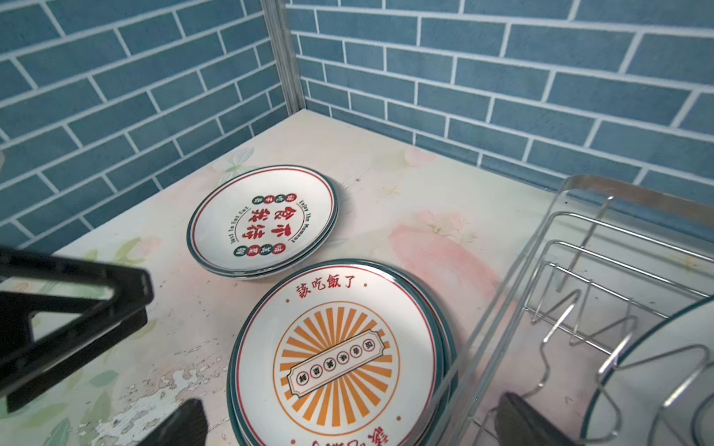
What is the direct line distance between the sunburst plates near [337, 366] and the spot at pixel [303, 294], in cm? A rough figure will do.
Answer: 8 cm.
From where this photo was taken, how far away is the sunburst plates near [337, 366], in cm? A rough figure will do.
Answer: 26 cm.
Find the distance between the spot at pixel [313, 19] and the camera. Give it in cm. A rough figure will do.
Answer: 57 cm.
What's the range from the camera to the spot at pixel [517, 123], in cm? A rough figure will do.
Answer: 43 cm.
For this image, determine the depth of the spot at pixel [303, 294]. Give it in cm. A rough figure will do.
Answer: 31 cm.
